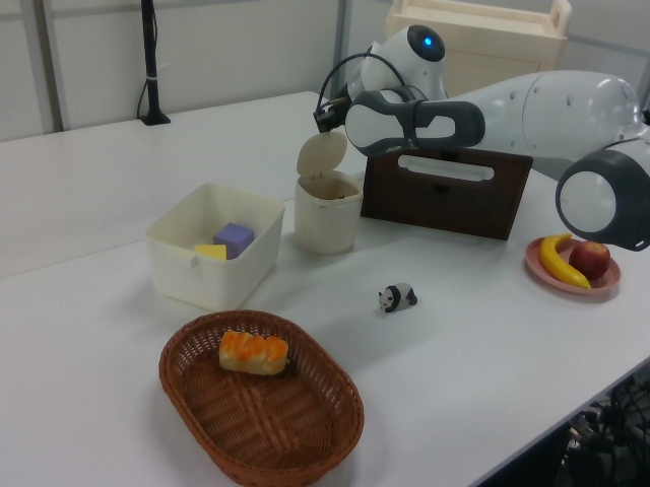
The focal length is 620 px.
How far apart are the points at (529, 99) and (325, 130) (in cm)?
54.7
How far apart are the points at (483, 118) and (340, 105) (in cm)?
37.9
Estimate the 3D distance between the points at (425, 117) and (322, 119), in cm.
34.1
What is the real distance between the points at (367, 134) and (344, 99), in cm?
20.0
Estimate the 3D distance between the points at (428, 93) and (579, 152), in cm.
29.3
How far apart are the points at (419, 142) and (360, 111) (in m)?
0.12
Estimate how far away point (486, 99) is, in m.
0.81
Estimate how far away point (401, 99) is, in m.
0.95
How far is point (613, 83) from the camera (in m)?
0.71
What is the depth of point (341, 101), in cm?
112.4
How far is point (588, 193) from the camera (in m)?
0.66
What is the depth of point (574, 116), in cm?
72.1
